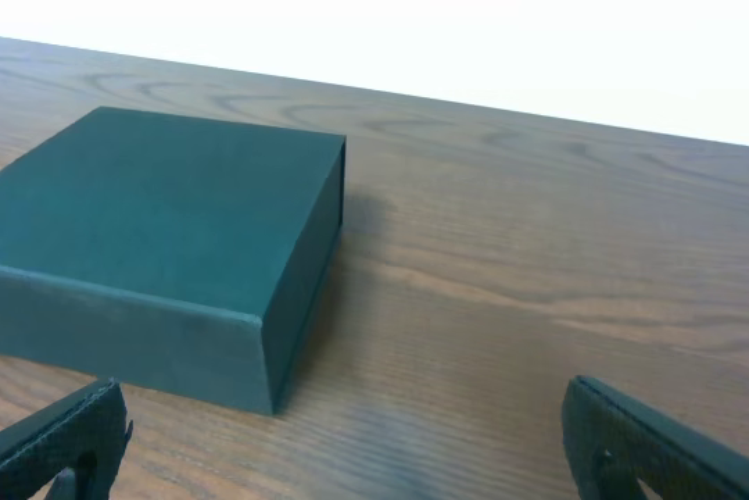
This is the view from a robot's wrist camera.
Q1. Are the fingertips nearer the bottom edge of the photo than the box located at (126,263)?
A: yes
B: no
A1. A: yes

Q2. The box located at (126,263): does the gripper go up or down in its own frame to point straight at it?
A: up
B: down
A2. B: down

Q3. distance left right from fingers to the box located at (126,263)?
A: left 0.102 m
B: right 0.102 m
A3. A: left 0.102 m

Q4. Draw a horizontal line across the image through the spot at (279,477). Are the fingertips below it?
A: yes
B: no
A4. B: no

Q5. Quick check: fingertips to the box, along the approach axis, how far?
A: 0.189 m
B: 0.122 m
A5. B: 0.122 m

